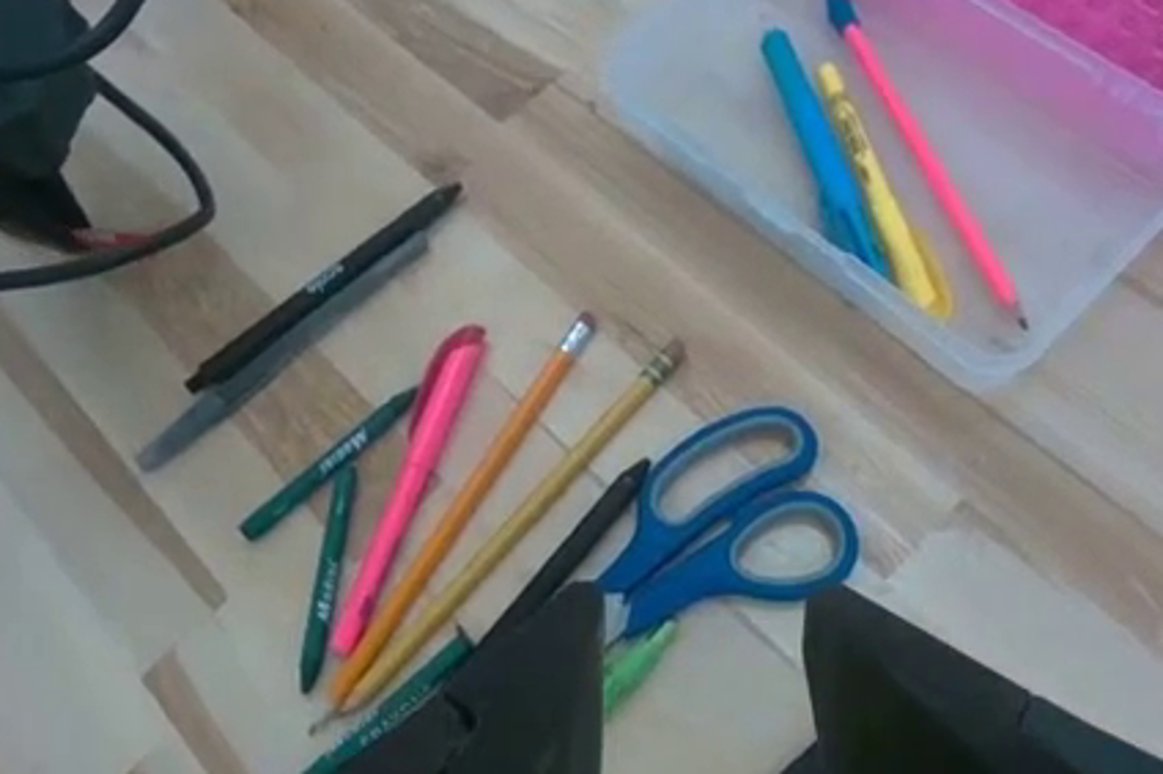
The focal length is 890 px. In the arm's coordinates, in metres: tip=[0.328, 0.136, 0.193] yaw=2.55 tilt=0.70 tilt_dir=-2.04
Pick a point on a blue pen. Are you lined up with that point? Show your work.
Blue pen: at (848, 229)
Spot straight below the gripper: (717, 716)
Offset right in the picture ≈ 0.059 m
Offset up in the picture ≈ 0.187 m
Picture right, in the arm's axes = (cos(yaw), sin(yaw)) = (cos(2.55), sin(2.55)) = (-0.830, 0.558)
Picture up, in the arm's axes = (-sin(yaw), cos(yaw)) = (-0.558, -0.830)
Move = offset right * picture right + offset up * picture up = 0.059 * (-0.830, 0.558) + 0.187 * (-0.558, -0.830) = (-0.153, -0.122) m
New position = tip + move = (0.328, 0.136) + (-0.153, -0.122) = (0.175, 0.014) m
Length of the move = sqrt((-0.153)^2 + (-0.122)^2) = 0.196 m
Lined up (within 0.02 m)? 0.196 >= 0.02, so no
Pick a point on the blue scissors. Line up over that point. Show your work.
Blue scissors: at (670, 569)
Spot straight below the gripper: (717, 716)
Offset right in the picture ≈ -0.015 m
Offset up in the picture ≈ 0.051 m
Picture right, in the arm's axes = (cos(yaw), sin(yaw)) = (cos(2.55), sin(2.55)) = (-0.830, 0.558)
Picture up, in the arm's axes = (-sin(yaw), cos(yaw)) = (-0.558, -0.830)
Move = offset right * picture right + offset up * picture up = -0.015 * (-0.830, 0.558) + 0.051 * (-0.558, -0.830) = (-0.016, -0.051) m
New position = tip + move = (0.328, 0.136) + (-0.016, -0.051) = (0.312, 0.085) m
Length of the move = sqrt((-0.016)^2 + (-0.051)^2) = 0.053 m
Lined up already (within 0.02 m)? 0.053 >= 0.02, so no
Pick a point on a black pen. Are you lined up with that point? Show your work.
Black pen: at (240, 352)
Spot straight below the gripper: (717, 716)
Offset right in the picture ≈ -0.195 m
Offset up in the picture ≈ 0.149 m
Picture right, in the arm's axes = (cos(yaw), sin(yaw)) = (cos(2.55), sin(2.55)) = (-0.830, 0.558)
Picture up, in the arm's axes = (-sin(yaw), cos(yaw)) = (-0.558, -0.830)
Move = offset right * picture right + offset up * picture up = -0.195 * (-0.830, 0.558) + 0.149 * (-0.558, -0.830) = (0.079, -0.232) m
New position = tip + move = (0.328, 0.136) + (0.079, -0.232) = (0.407, -0.096) m
Length of the move = sqrt(0.079^2 + (-0.232)^2) = 0.245 m
Lined up (within 0.02 m)? 0.245 >= 0.02, so no
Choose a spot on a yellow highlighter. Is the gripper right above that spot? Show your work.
Yellow highlighter: at (914, 264)
Spot straight below the gripper: (717, 716)
Offset right in the picture ≈ 0.083 m
Offset up in the picture ≈ 0.168 m
Picture right, in the arm's axes = (cos(yaw), sin(yaw)) = (cos(2.55), sin(2.55)) = (-0.830, 0.558)
Picture up, in the arm's axes = (-sin(yaw), cos(yaw)) = (-0.558, -0.830)
Move = offset right * picture right + offset up * picture up = 0.083 * (-0.830, 0.558) + 0.168 * (-0.558, -0.830) = (-0.163, -0.093) m
New position = tip + move = (0.328, 0.136) + (-0.163, -0.093) = (0.165, 0.043) m
Length of the move = sqrt((-0.163)^2 + (-0.093)^2) = 0.188 m
Lined up (within 0.02 m)? 0.188 >= 0.02, so no
